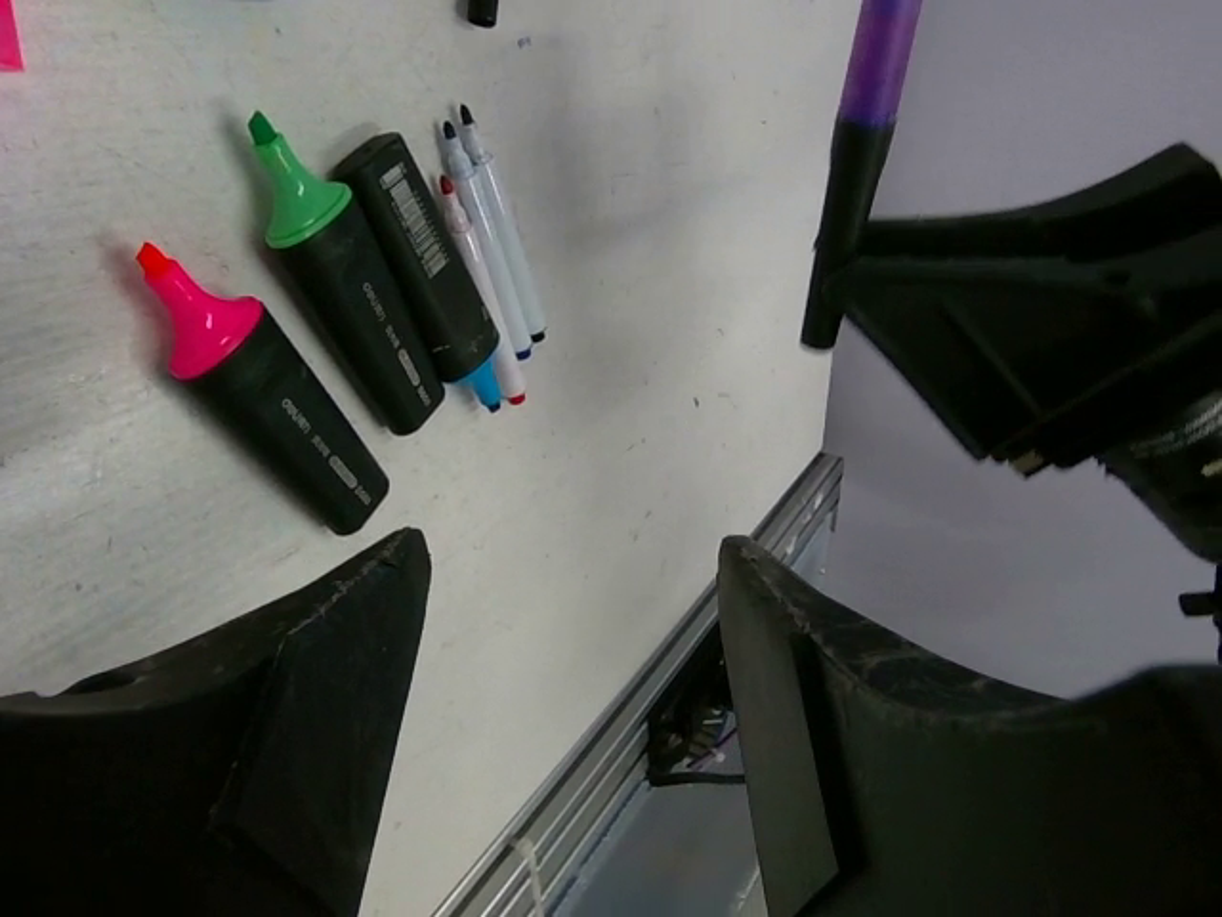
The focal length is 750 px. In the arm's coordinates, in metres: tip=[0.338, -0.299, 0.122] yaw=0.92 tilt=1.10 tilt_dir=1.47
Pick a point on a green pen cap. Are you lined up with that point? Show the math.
Green pen cap: at (308, 201)
Going straight down, the gripper lands at: (268, 459)
Offset right in the picture ~ 0.020 m
Offset up in the picture ~ 0.062 m
Picture right, in the arm's axes = (cos(yaw), sin(yaw)) = (cos(0.92), sin(0.92)) = (0.606, 0.796)
Picture up, in the arm's axes = (-sin(yaw), cos(yaw)) = (-0.796, 0.606)
Move = offset right * picture right + offset up * picture up = 0.020 * (0.606, 0.796) + 0.062 * (-0.796, 0.606) = (-0.037, 0.053) m
New position = tip + move = (0.338, -0.299) + (-0.037, 0.053) = (0.301, -0.246) m
Length of the move = sqrt((-0.037)**2 + 0.053**2) = 0.065 m
Lined up (within 0.02 m)? 0.065 >= 0.02, so no
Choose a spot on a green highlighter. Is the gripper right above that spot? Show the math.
Green highlighter: at (319, 237)
Going straight down, the gripper lands at: (268, 459)
Offset right in the picture ~ 0.020 m
Offset up in the picture ~ 0.053 m
Picture right, in the arm's axes = (cos(yaw), sin(yaw)) = (cos(0.92), sin(0.92)) = (0.606, 0.796)
Picture up, in the arm's axes = (-sin(yaw), cos(yaw)) = (-0.796, 0.606)
Move = offset right * picture right + offset up * picture up = 0.020 * (0.606, 0.796) + 0.053 * (-0.796, 0.606) = (-0.030, 0.048) m
New position = tip + move = (0.338, -0.299) + (-0.030, 0.048) = (0.308, -0.251) m
Length of the move = sqrt((-0.030)**2 + 0.048**2) = 0.057 m
Lined up (within 0.02 m)? 0.057 >= 0.02, so no
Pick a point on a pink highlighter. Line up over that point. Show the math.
Pink highlighter: at (235, 358)
Going straight down, the gripper lands at: (268, 459)
Offset right in the picture ~ -0.008 m
Offset up in the picture ~ 0.029 m
Picture right, in the arm's axes = (cos(yaw), sin(yaw)) = (cos(0.92), sin(0.92)) = (0.606, 0.796)
Picture up, in the arm's axes = (-sin(yaw), cos(yaw)) = (-0.796, 0.606)
Move = offset right * picture right + offset up * picture up = -0.008 * (0.606, 0.796) + 0.029 * (-0.796, 0.606) = (-0.028, 0.011) m
New position = tip + move = (0.338, -0.299) + (-0.028, 0.011) = (0.310, -0.288) m
Length of the move = sqrt((-0.028)**2 + 0.011**2) = 0.030 m
Lined up already (within 0.02 m)? 0.030 >= 0.02, so no
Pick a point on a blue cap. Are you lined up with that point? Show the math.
Blue cap: at (482, 381)
Going straight down, the gripper lands at: (268, 459)
Offset right in the picture ~ 0.084 m
Offset up in the picture ~ 0.000 m
Picture right, in the arm's axes = (cos(yaw), sin(yaw)) = (cos(0.92), sin(0.92)) = (0.606, 0.796)
Picture up, in the arm's axes = (-sin(yaw), cos(yaw)) = (-0.796, 0.606)
Move = offset right * picture right + offset up * picture up = 0.084 * (0.606, 0.796) + 0.000 * (-0.796, 0.606) = (0.051, 0.067) m
New position = tip + move = (0.338, -0.299) + (0.051, 0.067) = (0.389, -0.232) m
Length of the move = sqrt(0.051**2 + 0.067**2) = 0.084 m
Lined up (within 0.02 m)? 0.084 >= 0.02, so no
